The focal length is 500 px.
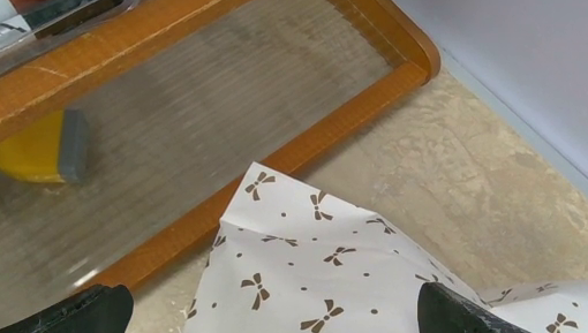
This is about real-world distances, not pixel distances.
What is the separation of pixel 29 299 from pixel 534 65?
1.296ft

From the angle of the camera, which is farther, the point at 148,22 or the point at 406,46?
the point at 406,46

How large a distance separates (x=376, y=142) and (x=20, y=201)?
25.2cm

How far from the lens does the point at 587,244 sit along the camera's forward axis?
0.36m

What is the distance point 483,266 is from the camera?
347mm

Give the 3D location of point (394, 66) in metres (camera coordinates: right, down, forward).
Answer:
(0.079, -0.078, 0.398)

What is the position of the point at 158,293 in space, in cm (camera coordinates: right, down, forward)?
(-8.7, 8.2, 31.2)

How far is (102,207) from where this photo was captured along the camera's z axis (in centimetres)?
33.1

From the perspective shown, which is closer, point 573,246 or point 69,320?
point 69,320

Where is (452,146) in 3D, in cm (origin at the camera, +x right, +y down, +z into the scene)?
(12.2, -1.4, 38.4)

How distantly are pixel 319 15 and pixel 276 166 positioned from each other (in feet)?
0.50

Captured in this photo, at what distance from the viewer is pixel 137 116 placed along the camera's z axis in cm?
36.1

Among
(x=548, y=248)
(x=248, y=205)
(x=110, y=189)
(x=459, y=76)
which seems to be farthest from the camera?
(x=459, y=76)

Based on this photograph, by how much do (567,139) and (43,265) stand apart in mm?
401

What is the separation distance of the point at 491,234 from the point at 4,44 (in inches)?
12.54

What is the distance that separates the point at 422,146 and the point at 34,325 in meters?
0.32

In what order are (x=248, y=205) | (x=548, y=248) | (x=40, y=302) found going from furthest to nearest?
(x=548, y=248), (x=40, y=302), (x=248, y=205)

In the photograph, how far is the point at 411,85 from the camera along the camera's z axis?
373mm

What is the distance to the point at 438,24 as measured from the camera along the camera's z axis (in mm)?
435

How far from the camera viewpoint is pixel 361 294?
204 millimetres

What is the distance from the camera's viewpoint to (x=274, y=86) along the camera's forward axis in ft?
1.26

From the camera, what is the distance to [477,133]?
391 millimetres
